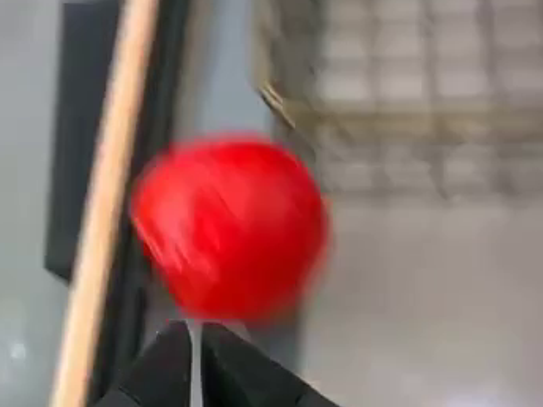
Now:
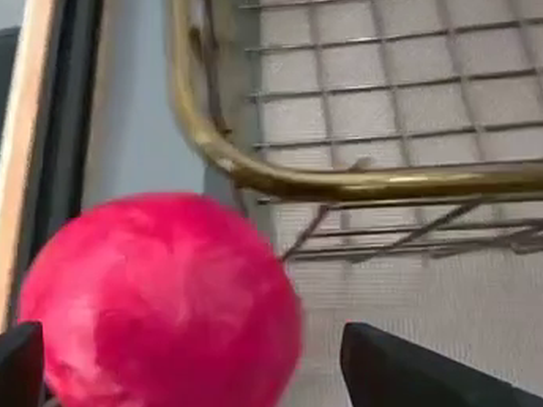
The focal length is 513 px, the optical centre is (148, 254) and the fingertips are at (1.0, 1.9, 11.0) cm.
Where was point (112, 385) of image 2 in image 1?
[198, 260]
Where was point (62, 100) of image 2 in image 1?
[159, 71]
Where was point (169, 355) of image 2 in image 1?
[235, 240]
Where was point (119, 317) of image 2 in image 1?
[207, 221]
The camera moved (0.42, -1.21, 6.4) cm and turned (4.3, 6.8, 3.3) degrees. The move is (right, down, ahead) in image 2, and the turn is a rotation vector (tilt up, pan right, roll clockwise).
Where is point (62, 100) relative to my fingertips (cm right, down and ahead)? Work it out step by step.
Same point in image 1: (159, 71)
Lens distortion: small
With the camera's turn undone = (159, 71) rotated by (-4.3, -6.8, -3.3) degrees = (89, 114)
Disparity in x = 89 − 62 = 27 px
Pixels from centre = 89 − 148 = -59 px
Depth = (focal length × move right − pixels from centre × move ahead) / disparity = (513 × 0.42 − (-59) × 6.4) / 27 = (215.46 − (-377.6)) / 27 = 593.06 / 27 = 22.0 cm
Right of the camera = (x − centre x) × depth / focal length = (62 − 148) × 22.0 / 513 = -3.7 cm
Down from the camera = (y − centre y) × depth / focal length = (100 − 254) × 22.0 / 513 = -6.6 cm
From the fingertips = (right, down, depth) − fingertips = (-3.7, -6.6, 22.0) − (1.0, 1.9, 11.0) = (-4.7, -8.5, 11.0) cm
Between the fingers? no
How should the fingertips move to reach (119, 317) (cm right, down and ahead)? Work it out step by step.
Same point in image 1: (207, 221)
Lens distortion: small
With the camera's turn undone = (207, 221) rotated by (-4.3, -6.8, -3.3) degrees = (145, 258)
Disparity in y = 258 − 317 = -59 px
Pixels from centre = 258 − 254 = 4 px
Depth = (focal length × move down − pixels from centre × move ahead) / disparity = (513 × (-1.21) − 4 × 6.4) / (-59) = (-620.73 − 25.6) / (-59) = -646.33 / (-59) = 11.0 cm
Right of the camera = (x − centre x) × depth / focal length = (119 − 148) × 11.0 / 513 = -0.6 cm
Down from the camera = (y − centre y) × depth / focal length = (317 − 254) × 11.0 / 513 = 1.4 cm
From the fingertips = (right, down, depth) − fingertips = (-0.6, 1.4, 11.0) − (1.0, 1.9, 11.0) = (-1.6, -0.5, 0.0) cm
Between the fingers? yes
